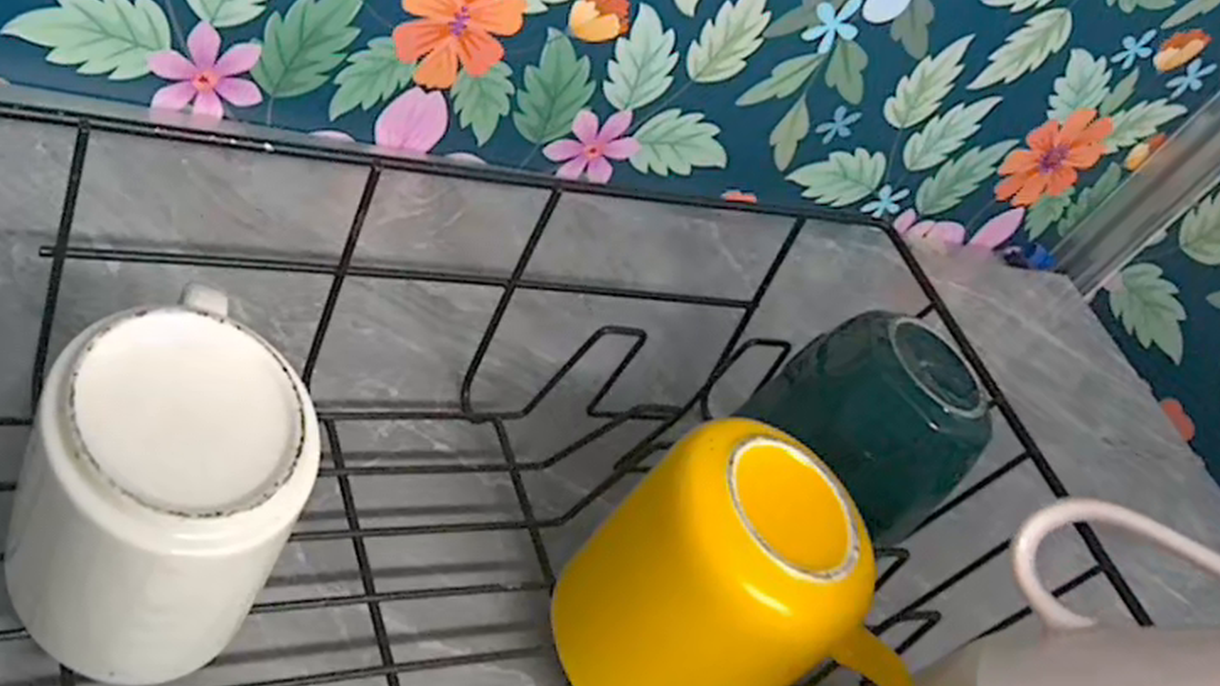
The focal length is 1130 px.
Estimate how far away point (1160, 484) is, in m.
0.745
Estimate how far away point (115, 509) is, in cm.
30.6
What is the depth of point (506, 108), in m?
0.658
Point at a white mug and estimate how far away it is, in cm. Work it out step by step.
Pixel: (172, 457)
Opposite edges: (33, 431), (287, 544)
Size in the image = √((287 - 33)² + (544 - 431)²) = 278 px
Real size ≈ 7.6 cm
Distance = focal length · real size / size in the image = 1130 · 7.6 / 278 = 30.9 cm
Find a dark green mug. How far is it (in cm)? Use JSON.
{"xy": [880, 395], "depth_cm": 43.6}
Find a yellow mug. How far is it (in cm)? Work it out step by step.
Pixel: (711, 597)
Opposite edges: (563, 665), (874, 569)
Size in the image = √((874 - 563)² + (665 - 569)²) = 325 px
Real size ≈ 11.6 cm
Distance = focal length · real size / size in the image = 1130 · 11.6 / 325 = 40.3 cm
